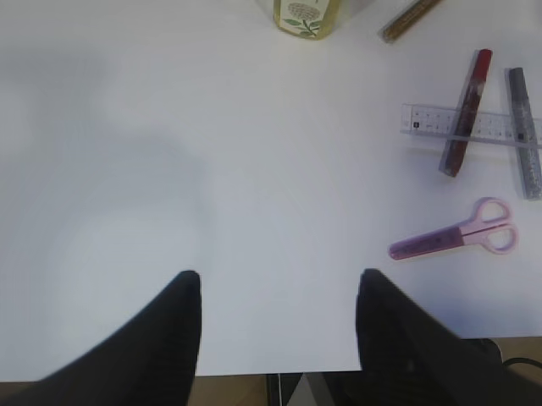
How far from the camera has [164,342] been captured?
0.283ft

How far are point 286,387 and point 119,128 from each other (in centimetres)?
75.1

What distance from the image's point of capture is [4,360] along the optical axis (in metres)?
0.369

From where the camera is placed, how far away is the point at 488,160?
1.347ft

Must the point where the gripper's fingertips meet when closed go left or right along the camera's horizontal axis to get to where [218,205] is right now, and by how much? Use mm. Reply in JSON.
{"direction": "left", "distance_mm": 52}

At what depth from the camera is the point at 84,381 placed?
68mm

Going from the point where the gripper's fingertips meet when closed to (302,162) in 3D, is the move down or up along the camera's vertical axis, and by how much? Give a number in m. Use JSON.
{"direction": "up", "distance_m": 0.057}

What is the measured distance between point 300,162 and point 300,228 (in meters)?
0.064

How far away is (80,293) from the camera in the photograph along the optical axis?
379 mm

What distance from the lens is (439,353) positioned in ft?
0.253

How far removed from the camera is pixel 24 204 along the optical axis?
0.387 meters

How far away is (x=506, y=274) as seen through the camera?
39.8 centimetres

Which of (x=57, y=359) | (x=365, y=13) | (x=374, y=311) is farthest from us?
(x=365, y=13)

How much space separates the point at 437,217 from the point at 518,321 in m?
0.121

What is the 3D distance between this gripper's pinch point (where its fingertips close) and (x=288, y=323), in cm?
27.9

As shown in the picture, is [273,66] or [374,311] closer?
[374,311]

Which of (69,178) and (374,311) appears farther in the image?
(69,178)

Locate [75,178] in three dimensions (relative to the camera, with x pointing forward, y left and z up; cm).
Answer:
(39.1, 18.3, 1.0)

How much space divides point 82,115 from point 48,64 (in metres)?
0.060

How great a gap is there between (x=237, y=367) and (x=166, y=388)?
313mm

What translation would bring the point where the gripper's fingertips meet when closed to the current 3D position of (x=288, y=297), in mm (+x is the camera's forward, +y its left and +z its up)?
(266, -13, -69)

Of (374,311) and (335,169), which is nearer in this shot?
(374,311)

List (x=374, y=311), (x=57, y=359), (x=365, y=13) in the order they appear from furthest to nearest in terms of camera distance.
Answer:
(x=365, y=13)
(x=57, y=359)
(x=374, y=311)

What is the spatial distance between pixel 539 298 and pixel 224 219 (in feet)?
1.002

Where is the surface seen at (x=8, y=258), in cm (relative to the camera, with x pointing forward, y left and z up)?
(38.0, 23.7, -6.3)

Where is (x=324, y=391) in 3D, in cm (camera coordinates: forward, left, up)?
(83.4, -10.6, -40.2)

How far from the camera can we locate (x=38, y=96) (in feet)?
1.310
